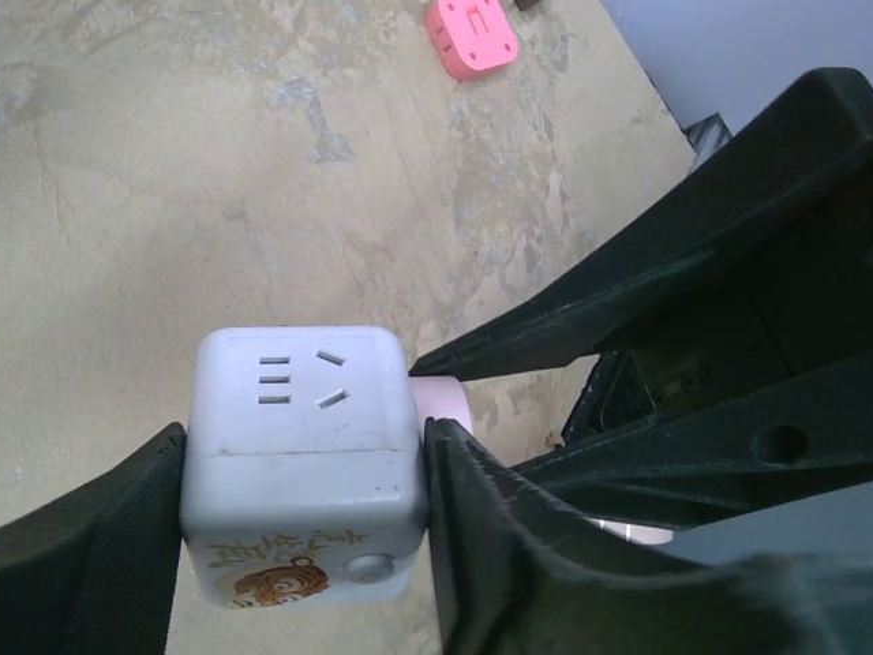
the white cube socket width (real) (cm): 5
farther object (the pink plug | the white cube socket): pink plug
